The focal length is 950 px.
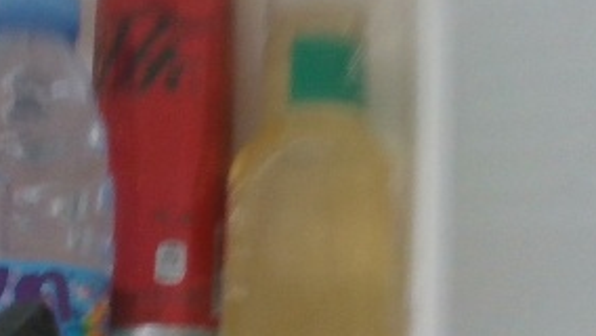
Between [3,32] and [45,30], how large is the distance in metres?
0.015

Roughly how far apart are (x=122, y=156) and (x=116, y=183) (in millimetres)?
10

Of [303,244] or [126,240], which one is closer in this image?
[303,244]

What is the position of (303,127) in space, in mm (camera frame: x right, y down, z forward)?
(2, -13, 311)

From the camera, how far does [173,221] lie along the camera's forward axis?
0.331 metres

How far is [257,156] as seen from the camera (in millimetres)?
313

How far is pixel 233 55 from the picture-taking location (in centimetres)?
38.9

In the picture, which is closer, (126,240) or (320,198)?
(320,198)

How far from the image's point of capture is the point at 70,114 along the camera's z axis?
31.4cm

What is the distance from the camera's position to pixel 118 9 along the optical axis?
14.15 inches

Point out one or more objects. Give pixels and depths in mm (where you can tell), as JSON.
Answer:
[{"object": "blue-capped water bottle", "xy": [22, 223]}, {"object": "red soda can", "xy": [166, 139], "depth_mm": 338}, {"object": "yellow tea bottle", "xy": [313, 263], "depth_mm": 293}, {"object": "white perforated dustbin", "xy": [439, 55]}]

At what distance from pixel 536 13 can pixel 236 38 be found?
0.133 m

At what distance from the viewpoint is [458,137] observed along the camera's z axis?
40.0 cm

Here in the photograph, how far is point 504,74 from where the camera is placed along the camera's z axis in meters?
0.405

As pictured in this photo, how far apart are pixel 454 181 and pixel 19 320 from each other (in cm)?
30.3

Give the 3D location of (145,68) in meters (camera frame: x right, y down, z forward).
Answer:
(-0.056, -0.037, 0.348)

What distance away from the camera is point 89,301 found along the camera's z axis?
0.988 ft
